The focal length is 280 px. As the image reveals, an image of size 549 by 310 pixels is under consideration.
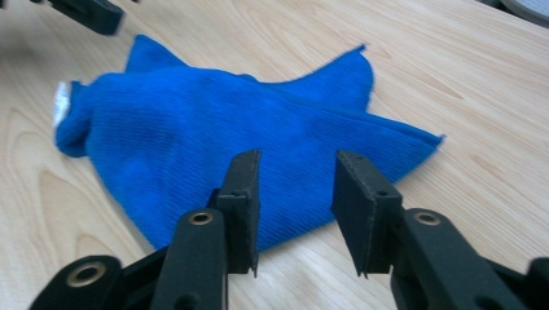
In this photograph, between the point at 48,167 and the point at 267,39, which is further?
the point at 267,39

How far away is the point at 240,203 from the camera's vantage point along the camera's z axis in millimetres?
73

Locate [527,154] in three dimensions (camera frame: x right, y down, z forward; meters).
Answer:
(0.182, 0.000, 0.200)

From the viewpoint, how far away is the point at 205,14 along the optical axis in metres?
0.298

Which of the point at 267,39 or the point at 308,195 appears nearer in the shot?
the point at 308,195

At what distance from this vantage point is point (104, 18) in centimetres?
19.6

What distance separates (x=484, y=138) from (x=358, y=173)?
0.180m

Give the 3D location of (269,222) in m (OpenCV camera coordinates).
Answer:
(-0.002, 0.036, 0.148)

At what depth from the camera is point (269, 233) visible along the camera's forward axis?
0.481 ft

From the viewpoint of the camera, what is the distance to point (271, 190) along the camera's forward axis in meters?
0.155

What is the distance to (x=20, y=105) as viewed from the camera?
0.210 metres

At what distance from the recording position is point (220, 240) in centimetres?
6.0

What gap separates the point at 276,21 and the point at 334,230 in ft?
0.758

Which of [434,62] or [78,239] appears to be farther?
[434,62]

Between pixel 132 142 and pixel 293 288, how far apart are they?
120 millimetres

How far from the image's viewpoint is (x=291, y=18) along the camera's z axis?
11.79 inches

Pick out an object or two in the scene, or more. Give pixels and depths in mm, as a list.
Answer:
- cloth [196, 129]: 160 mm

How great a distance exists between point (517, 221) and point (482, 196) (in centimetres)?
2.2
